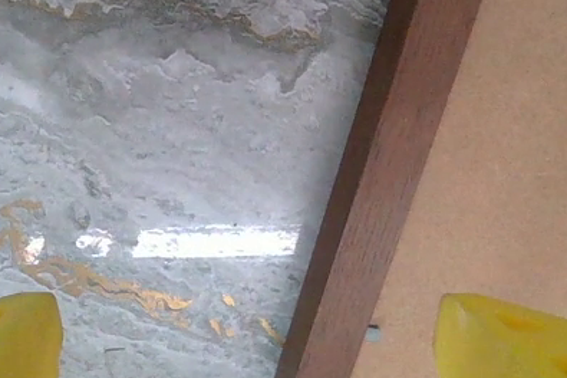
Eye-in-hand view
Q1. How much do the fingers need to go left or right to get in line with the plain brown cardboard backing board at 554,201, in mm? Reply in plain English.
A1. Close to 87 mm to the right.

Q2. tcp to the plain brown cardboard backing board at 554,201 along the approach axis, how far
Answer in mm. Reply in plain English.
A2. Something like 65 mm.

